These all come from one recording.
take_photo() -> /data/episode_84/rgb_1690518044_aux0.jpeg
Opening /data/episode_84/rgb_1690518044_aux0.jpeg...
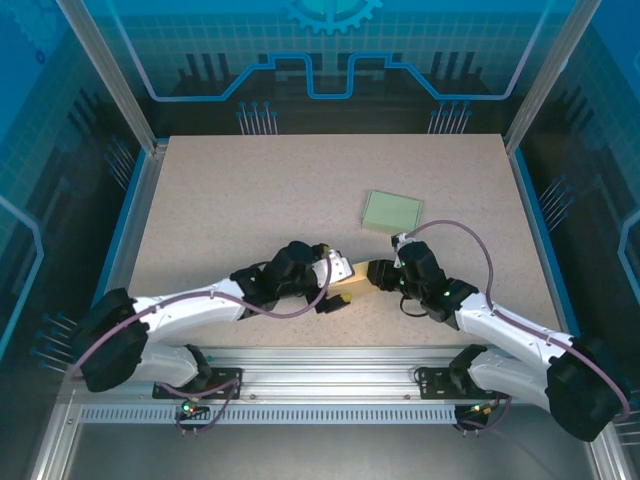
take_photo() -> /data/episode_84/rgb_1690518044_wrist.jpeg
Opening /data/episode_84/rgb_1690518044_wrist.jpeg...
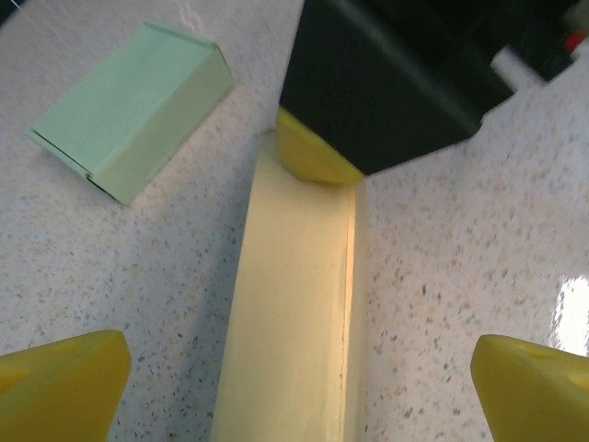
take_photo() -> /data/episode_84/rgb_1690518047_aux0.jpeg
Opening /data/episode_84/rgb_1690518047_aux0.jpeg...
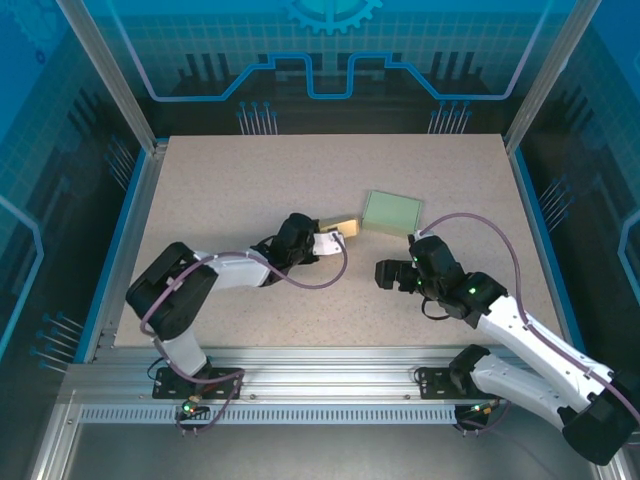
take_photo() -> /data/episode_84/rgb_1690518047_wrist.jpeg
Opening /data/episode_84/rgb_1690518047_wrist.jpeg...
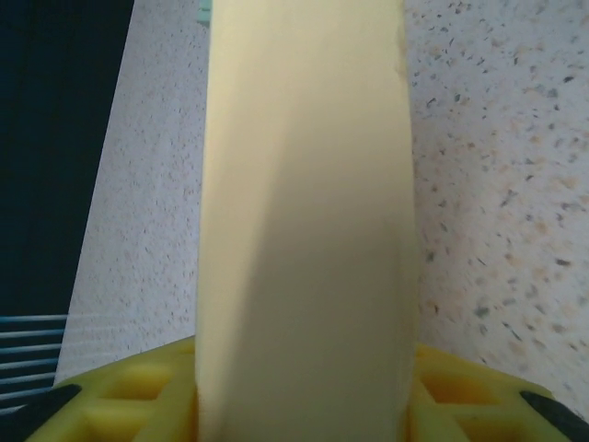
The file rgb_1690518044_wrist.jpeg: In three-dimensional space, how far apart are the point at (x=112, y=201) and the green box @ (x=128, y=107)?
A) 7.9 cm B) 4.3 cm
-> A
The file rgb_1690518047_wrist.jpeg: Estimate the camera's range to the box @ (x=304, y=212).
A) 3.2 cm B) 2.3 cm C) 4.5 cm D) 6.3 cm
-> D
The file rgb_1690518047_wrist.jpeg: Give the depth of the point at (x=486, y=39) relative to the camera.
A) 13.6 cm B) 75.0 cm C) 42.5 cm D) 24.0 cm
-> A
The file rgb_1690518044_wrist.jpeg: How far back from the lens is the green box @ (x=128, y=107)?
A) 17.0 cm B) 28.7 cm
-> B
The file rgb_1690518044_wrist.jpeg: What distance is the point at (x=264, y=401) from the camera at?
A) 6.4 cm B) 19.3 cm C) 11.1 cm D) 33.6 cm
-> C
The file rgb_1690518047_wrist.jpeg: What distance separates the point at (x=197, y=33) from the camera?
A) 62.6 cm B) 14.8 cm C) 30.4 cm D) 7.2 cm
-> C
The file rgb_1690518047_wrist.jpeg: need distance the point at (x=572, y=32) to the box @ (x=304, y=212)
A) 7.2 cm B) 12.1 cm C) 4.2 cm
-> B
